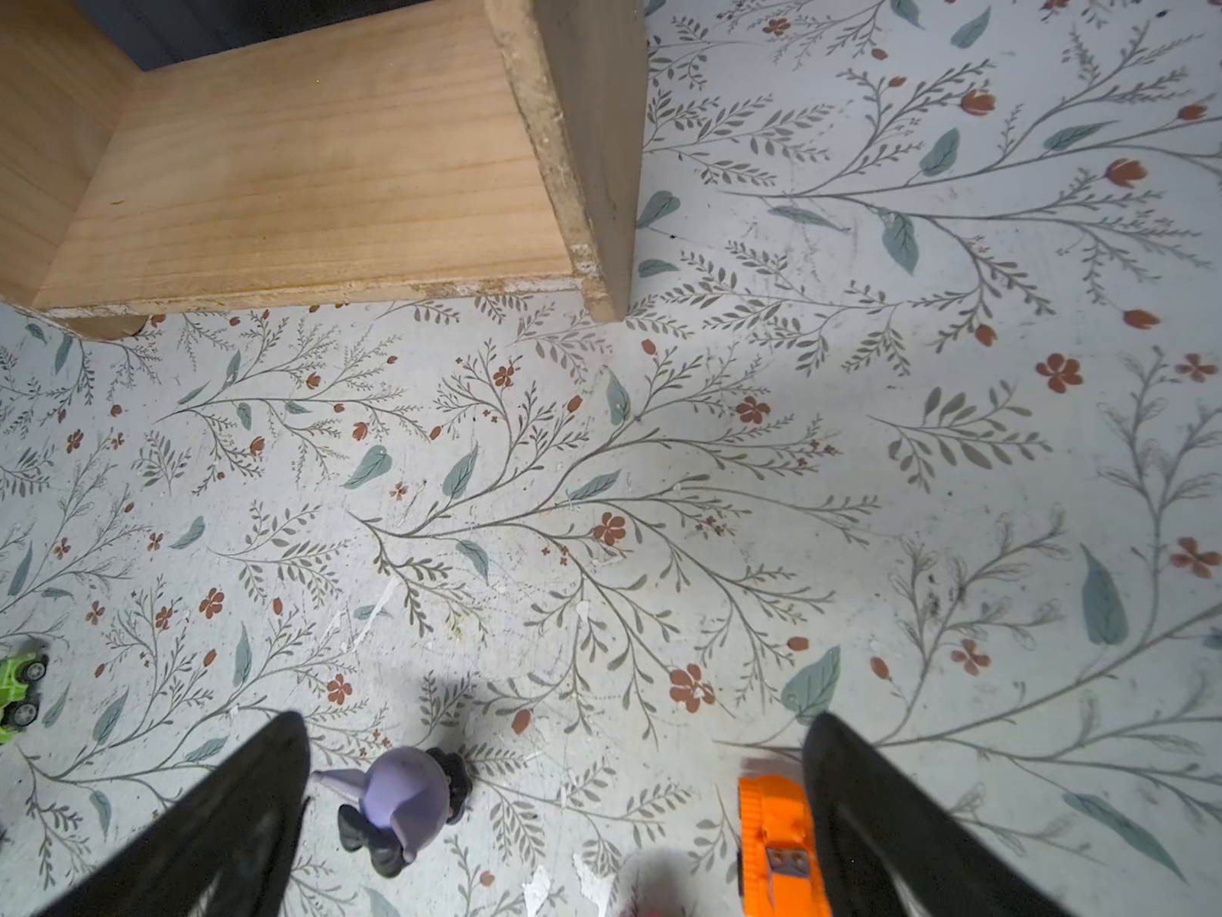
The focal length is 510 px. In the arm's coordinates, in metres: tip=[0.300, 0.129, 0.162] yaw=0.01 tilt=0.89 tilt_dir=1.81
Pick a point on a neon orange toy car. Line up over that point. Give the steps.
Neon orange toy car: pixel (779, 848)
Spot straight below the gripper: (643, 698)
Error right in the picture ~ 0.048 m
Error up in the picture ~ -0.044 m
Picture right, in the arm's axes = (cos(yaw), sin(yaw)) = (cos(0.01), sin(0.01)) = (1.000, 0.010)
Picture up, in the arm's axes = (-sin(yaw), cos(yaw)) = (-0.010, 1.000)
Move = error right * picture right + error up * picture up = 0.048 * (1.000, 0.010) + (-0.044) * (-0.010, 1.000) = (0.048, -0.044) m
Target = tip + move = (0.300, 0.129) + (0.048, -0.044) = (0.348, 0.085) m
Distance to move = sqrt(0.048**2 + (-0.044)**2) = 0.065 m
Lined up before the move (within 0.02 m)? 0.065 >= 0.02, so no
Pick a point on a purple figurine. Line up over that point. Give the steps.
Purple figurine: pixel (412, 788)
Spot straight below the gripper: (643, 698)
Error right in the picture ~ -0.086 m
Error up in the picture ~ -0.028 m
Picture right, in the arm's axes = (cos(yaw), sin(yaw)) = (cos(0.01), sin(0.01)) = (1.000, 0.010)
Picture up, in the arm's axes = (-sin(yaw), cos(yaw)) = (-0.010, 1.000)
Move = error right * picture right + error up * picture up = -0.086 * (1.000, 0.010) + (-0.028) * (-0.010, 1.000) = (-0.086, -0.029) m
Target = tip + move = (0.300, 0.129) + (-0.086, -0.029) = (0.214, 0.100) m
Distance to move = sqrt((-0.086)**2 + (-0.029)**2) = 0.091 m
Lined up before the move (within 0.02 m)? 0.091 >= 0.02, so no
